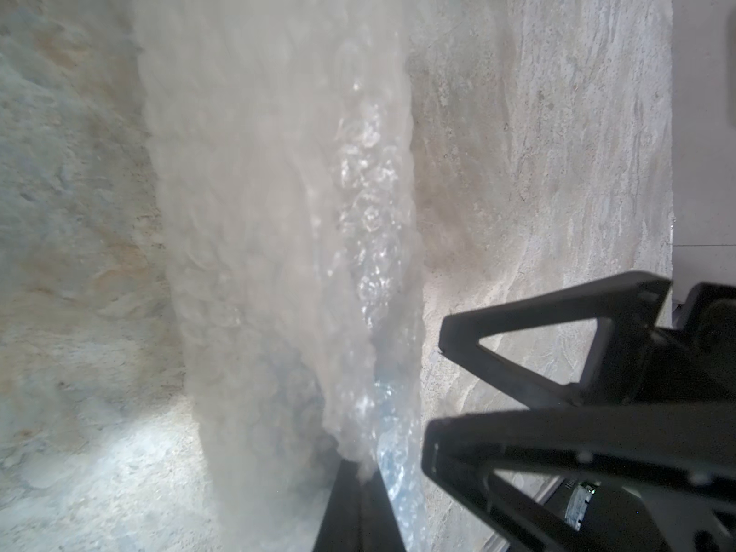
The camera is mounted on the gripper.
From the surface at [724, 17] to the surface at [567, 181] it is 277 millimetres.
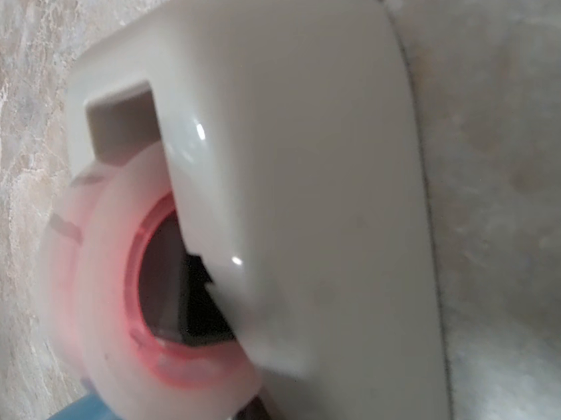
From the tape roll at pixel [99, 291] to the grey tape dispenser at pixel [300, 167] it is 38 millimetres.
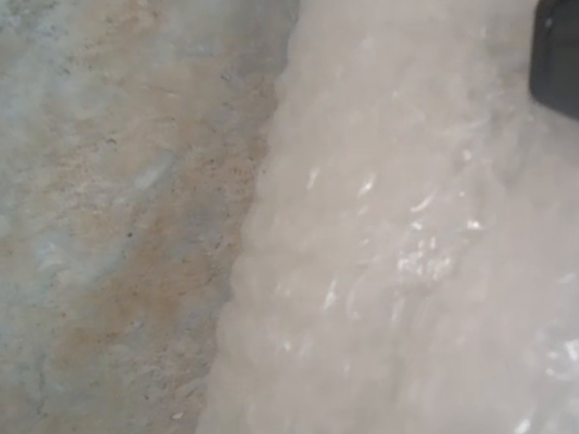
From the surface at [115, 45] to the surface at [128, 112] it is 14 millimetres.
